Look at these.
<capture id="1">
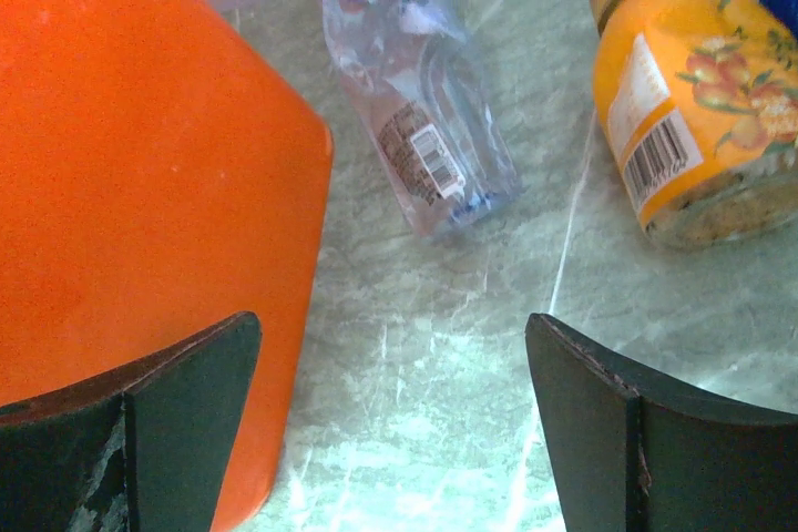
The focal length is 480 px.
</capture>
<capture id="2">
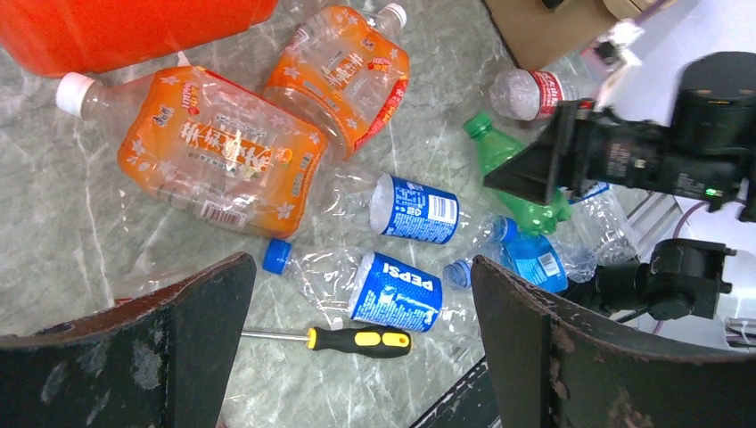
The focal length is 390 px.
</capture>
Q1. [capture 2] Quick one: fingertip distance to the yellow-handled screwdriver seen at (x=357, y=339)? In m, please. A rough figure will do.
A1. 0.23

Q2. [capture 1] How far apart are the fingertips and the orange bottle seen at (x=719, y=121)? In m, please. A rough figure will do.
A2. 0.11

